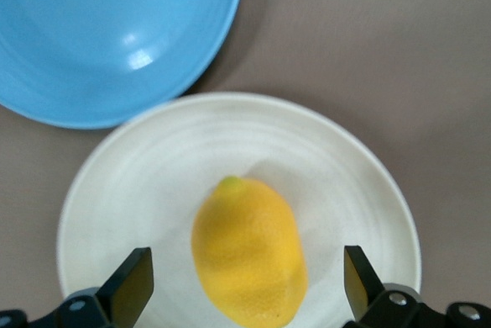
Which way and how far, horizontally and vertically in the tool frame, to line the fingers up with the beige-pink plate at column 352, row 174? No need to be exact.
6 centimetres right, 3 centimetres up
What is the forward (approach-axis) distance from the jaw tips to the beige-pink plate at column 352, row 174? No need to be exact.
3 centimetres
